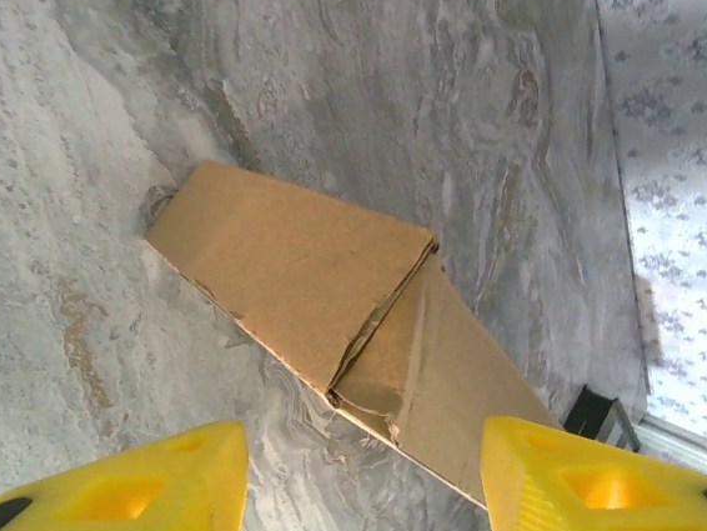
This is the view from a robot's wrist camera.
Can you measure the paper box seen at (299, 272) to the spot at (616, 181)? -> ~53.0 cm
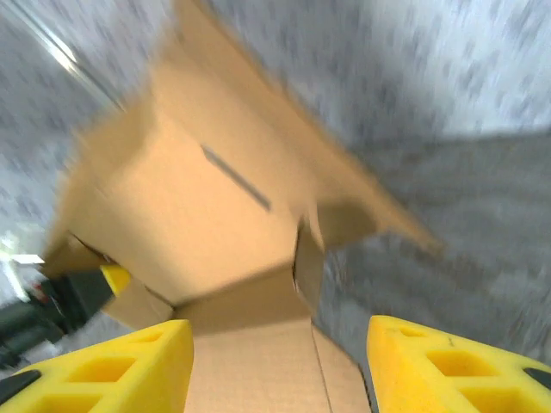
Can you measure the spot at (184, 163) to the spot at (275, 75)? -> ~39.9 cm
